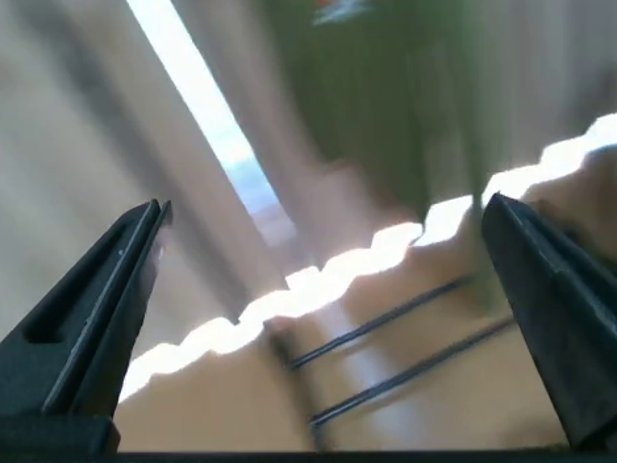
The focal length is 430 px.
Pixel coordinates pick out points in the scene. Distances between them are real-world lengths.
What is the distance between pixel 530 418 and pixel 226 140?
80.3cm

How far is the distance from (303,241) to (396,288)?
0.269 meters

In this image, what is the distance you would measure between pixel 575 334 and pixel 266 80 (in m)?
0.841

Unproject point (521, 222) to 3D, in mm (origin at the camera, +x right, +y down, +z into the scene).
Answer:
(77, -3, 156)

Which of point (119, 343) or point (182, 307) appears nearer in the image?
point (119, 343)

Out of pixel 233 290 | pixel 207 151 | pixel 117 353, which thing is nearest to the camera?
pixel 117 353

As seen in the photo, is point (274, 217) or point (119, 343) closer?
point (119, 343)

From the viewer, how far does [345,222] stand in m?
1.144

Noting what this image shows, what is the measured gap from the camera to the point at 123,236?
6.15 inches

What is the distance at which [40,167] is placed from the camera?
2.727 ft

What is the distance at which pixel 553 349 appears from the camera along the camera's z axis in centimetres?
13.4

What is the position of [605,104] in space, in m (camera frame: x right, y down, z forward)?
(0.804, -0.344, 1.173)

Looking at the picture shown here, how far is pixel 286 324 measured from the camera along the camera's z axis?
1.128 metres

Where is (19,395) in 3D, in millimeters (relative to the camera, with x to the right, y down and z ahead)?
(-68, 39, 97)

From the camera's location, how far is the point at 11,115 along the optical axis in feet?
2.507

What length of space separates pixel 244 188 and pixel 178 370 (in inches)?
21.21

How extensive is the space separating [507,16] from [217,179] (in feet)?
2.432

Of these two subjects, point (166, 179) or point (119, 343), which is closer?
point (119, 343)

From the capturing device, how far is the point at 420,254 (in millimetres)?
1139

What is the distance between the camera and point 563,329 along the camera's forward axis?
12.9cm

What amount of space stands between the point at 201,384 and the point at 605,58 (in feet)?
4.308

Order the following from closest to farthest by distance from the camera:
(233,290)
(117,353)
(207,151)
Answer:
(117,353), (207,151), (233,290)

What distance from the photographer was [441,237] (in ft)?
3.805
